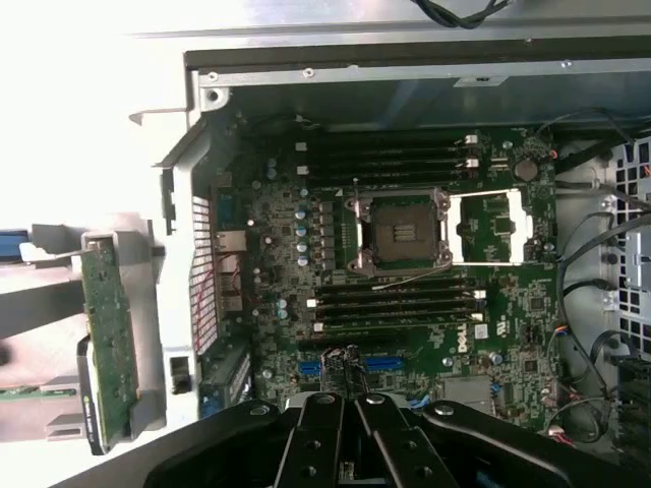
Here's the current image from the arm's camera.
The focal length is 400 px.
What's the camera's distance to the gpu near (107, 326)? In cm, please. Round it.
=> Roughly 31 centimetres from the viewpoint.
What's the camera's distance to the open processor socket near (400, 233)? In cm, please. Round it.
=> Roughly 36 centimetres from the viewpoint.
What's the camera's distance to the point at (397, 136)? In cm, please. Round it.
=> Roughly 36 centimetres from the viewpoint.
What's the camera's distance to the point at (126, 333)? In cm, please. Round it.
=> Roughly 34 centimetres from the viewpoint.
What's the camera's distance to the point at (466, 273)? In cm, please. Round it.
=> Roughly 36 centimetres from the viewpoint.
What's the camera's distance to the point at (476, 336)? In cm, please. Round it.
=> Roughly 37 centimetres from the viewpoint.
